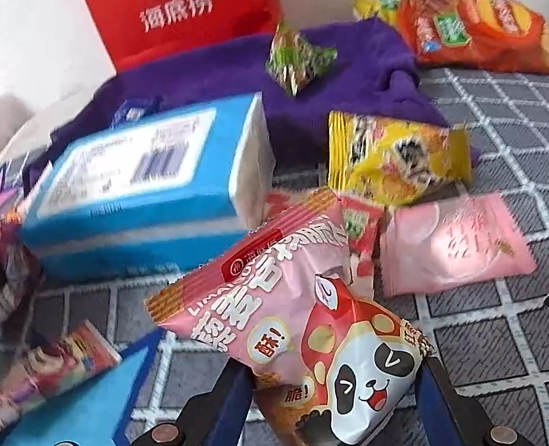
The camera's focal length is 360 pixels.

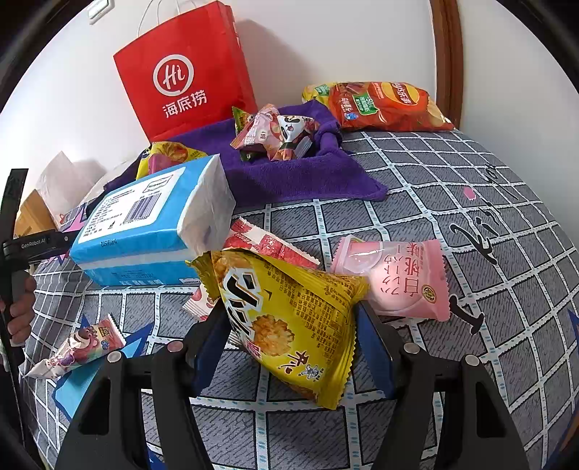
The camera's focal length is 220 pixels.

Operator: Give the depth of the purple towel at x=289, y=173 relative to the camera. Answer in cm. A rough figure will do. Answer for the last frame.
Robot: Looks like 18cm.
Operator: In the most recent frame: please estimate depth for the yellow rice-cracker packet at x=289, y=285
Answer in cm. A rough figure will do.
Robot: 9cm from the camera.
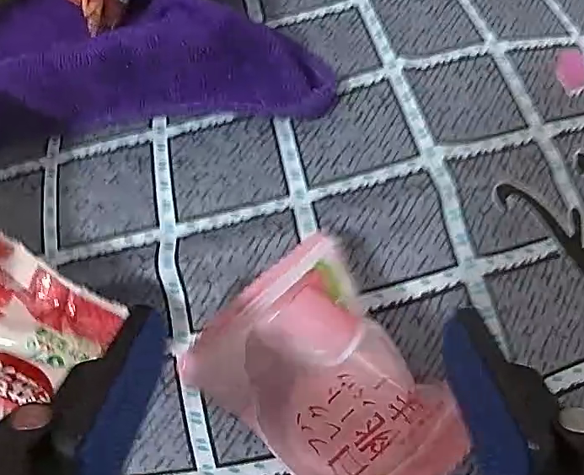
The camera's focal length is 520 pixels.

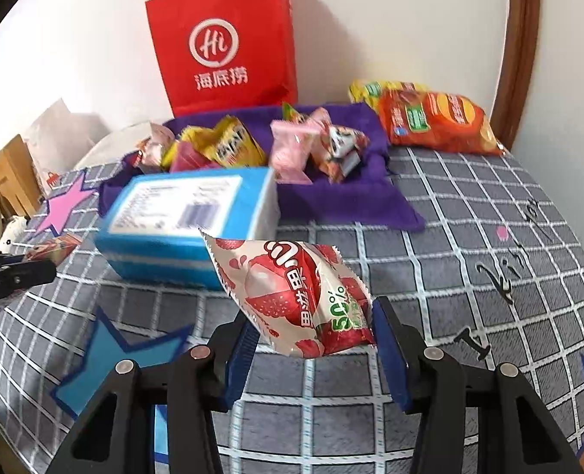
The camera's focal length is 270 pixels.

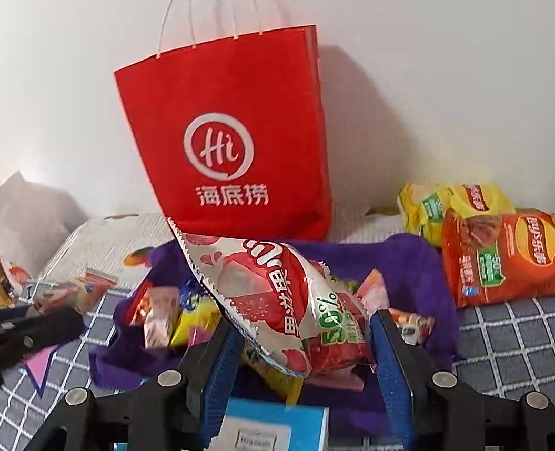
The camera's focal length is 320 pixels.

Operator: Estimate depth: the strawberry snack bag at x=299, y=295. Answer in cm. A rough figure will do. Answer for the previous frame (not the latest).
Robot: It's 10cm away.
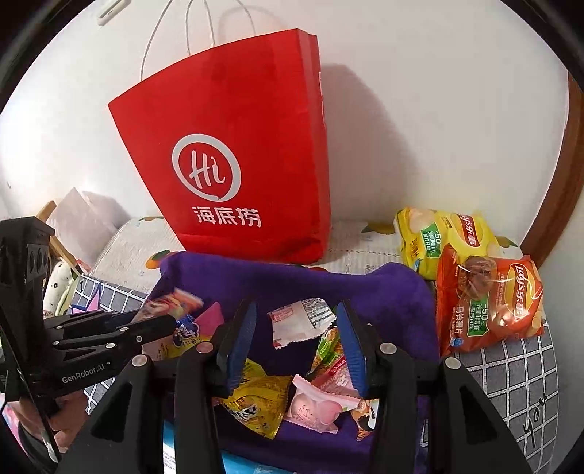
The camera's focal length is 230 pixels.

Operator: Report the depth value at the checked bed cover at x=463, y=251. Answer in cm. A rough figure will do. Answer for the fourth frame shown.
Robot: Somewhere near 20cm.
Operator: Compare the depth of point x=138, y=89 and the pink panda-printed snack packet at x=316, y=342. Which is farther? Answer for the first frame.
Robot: Point x=138, y=89 is the more distant one.
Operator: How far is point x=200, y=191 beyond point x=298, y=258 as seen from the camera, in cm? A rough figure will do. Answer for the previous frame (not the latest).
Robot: Roughly 29cm farther from the camera.
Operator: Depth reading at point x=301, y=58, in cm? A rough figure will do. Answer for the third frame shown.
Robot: Around 17cm.
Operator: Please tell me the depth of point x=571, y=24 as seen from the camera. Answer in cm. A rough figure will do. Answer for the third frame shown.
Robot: Estimated at 18cm.
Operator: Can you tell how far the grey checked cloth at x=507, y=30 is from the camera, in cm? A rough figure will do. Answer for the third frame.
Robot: Depth: 18cm.
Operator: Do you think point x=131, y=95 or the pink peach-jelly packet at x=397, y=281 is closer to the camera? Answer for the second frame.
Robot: That's the pink peach-jelly packet at x=397, y=281.
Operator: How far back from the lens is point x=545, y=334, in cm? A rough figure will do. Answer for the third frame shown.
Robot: Roughly 13cm from the viewpoint.
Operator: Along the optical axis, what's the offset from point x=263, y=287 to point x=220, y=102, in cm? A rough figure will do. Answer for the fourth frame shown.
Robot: It's 30cm deeper.
